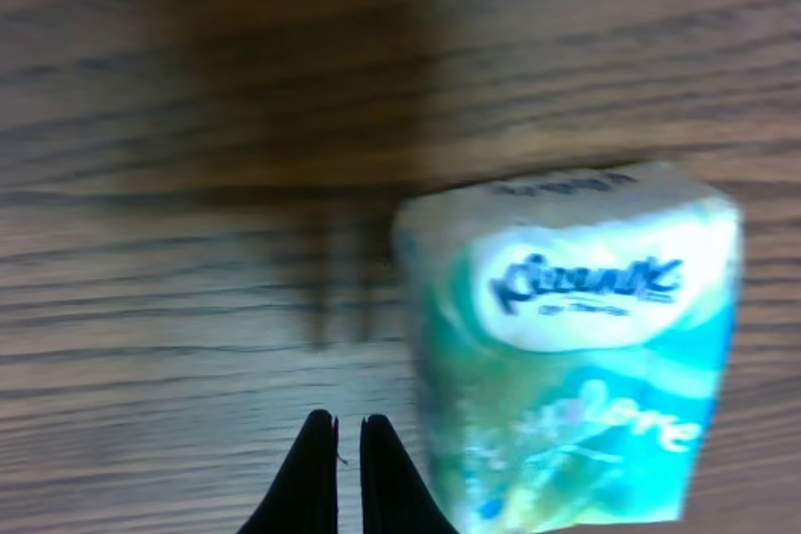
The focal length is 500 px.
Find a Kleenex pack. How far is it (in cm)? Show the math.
Position in the image: (572, 266)
Opposite edges: (422, 365), (730, 334)
Size in pixels = √((730 − 422)² + (365 − 334)²) = 310 px
Real size ≈ 5.2 cm
Distance from the camera = focal length × real size / size in pixels = 500 × 5.2 / 310 = 8.4 cm
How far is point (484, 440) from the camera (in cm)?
9.0
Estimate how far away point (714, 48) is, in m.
0.087
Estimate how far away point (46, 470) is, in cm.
11.8
